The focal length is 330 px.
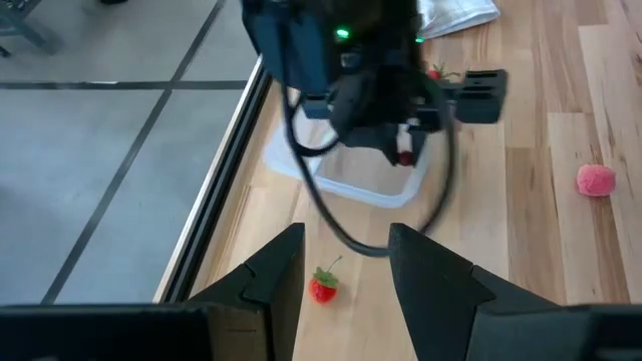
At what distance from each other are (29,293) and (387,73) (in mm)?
1997

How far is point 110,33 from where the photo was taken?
101.87 inches

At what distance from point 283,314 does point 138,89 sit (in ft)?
8.056

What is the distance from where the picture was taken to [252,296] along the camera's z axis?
60mm

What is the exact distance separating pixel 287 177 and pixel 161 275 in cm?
124.1

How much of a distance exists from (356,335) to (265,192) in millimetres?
194

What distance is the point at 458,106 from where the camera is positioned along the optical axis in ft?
0.809

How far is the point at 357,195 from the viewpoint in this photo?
36.9 centimetres

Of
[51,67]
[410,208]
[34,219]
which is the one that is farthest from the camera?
[51,67]

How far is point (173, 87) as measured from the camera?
2.032 metres

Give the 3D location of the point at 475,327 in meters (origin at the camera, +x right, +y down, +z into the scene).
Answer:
(0.028, 0.026, 0.059)

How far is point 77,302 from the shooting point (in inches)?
55.87

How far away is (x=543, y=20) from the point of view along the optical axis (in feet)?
1.406

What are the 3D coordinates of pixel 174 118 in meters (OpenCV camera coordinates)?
(-0.866, -0.377, 1.876)

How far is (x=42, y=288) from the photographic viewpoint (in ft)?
4.924

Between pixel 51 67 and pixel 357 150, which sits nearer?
pixel 357 150

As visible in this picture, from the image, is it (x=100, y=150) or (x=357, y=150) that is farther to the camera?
(x=100, y=150)

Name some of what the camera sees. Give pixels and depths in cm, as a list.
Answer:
- red strawberry [323,287]: 31.5 cm
